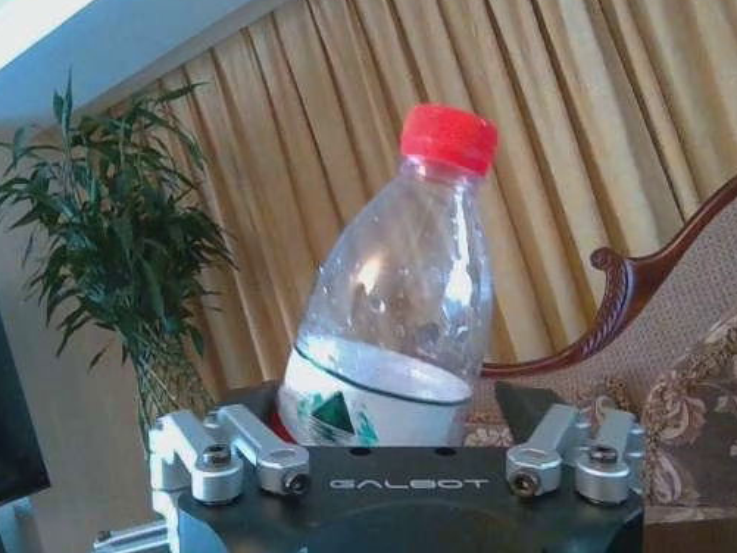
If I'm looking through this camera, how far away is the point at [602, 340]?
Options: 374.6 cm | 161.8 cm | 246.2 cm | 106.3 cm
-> 161.8 cm
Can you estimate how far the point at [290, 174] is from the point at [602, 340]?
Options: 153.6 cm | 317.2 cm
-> 153.6 cm
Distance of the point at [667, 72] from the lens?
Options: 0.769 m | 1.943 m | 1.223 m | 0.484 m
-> 1.943 m
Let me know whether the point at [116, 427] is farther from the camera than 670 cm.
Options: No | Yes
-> No
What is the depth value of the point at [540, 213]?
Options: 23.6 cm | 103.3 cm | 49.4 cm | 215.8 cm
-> 215.8 cm
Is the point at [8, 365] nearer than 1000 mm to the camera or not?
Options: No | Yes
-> No
